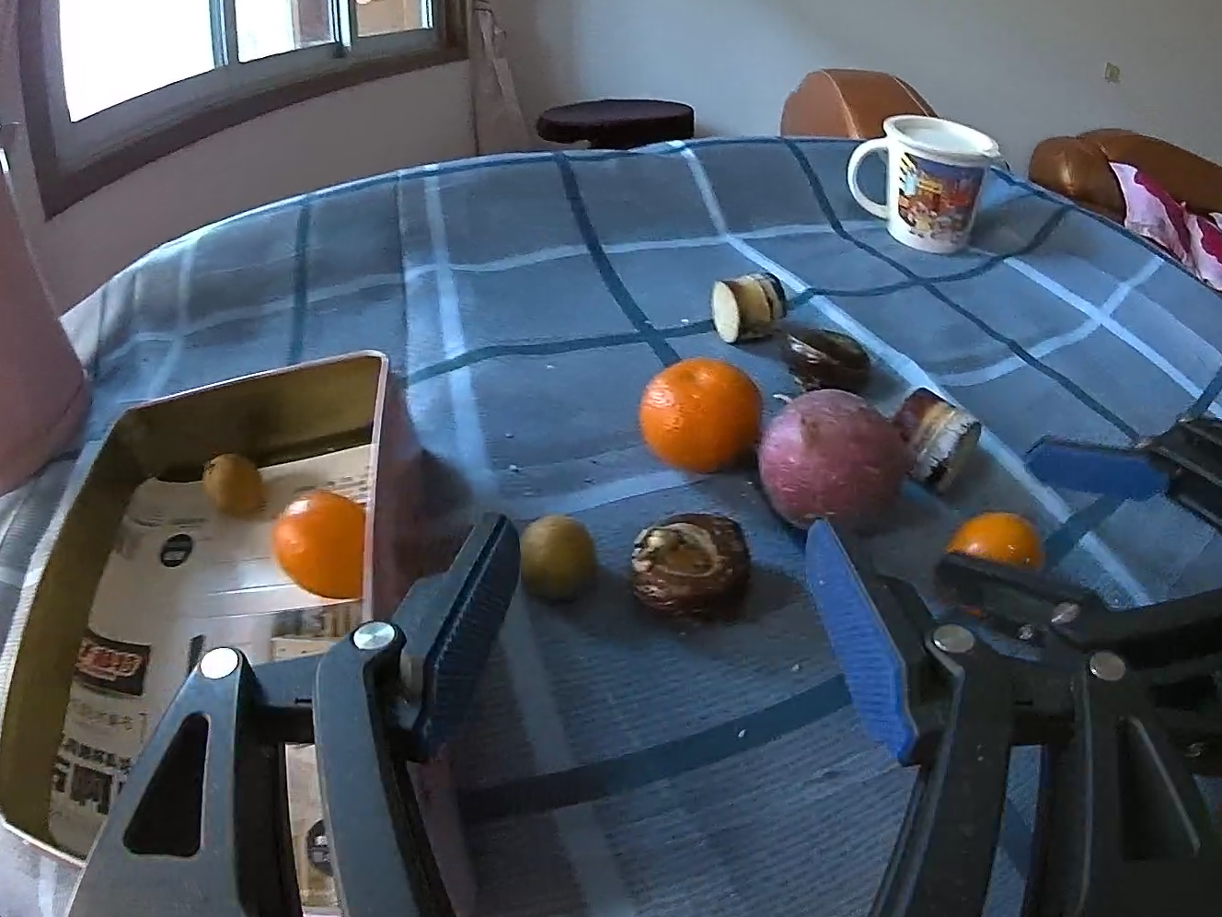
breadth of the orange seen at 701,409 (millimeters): 46
